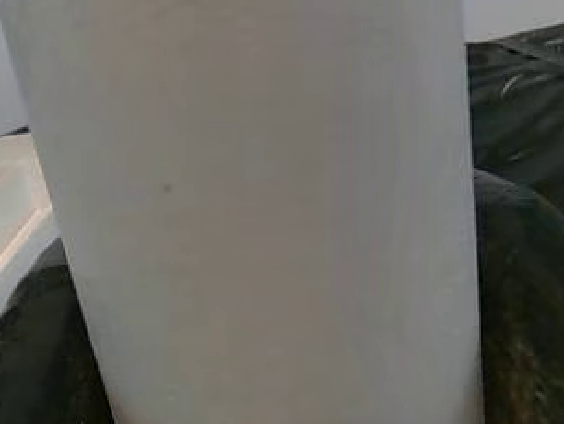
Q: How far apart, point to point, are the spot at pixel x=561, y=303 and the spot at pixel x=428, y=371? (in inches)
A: 0.5 inches.
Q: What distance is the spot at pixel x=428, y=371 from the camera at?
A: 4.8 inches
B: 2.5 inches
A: B: 2.5 inches
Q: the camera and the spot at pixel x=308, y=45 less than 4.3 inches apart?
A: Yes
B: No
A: A: Yes
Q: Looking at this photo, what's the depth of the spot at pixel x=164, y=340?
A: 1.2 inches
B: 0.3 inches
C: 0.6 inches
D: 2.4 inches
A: D: 2.4 inches
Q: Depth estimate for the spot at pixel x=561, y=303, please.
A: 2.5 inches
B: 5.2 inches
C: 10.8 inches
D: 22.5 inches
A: A: 2.5 inches
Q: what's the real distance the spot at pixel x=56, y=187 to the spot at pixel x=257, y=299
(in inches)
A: 0.8 inches.
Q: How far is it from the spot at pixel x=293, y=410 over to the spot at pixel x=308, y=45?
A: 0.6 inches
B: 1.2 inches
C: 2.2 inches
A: B: 1.2 inches
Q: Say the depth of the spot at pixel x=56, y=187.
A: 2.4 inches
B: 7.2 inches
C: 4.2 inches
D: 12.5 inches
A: A: 2.4 inches
